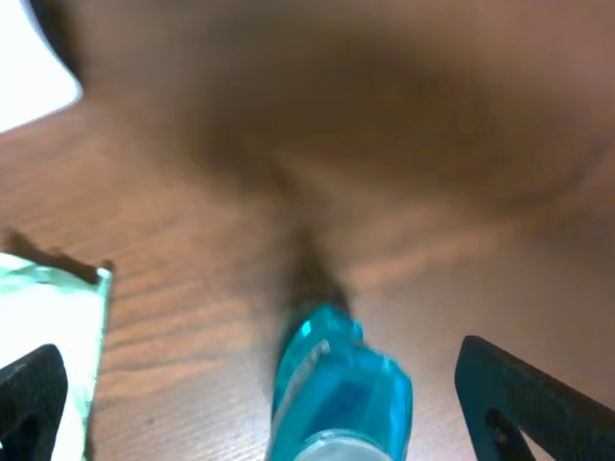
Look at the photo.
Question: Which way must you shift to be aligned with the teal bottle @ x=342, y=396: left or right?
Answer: right

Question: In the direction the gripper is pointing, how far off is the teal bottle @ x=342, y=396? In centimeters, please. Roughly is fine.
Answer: 2

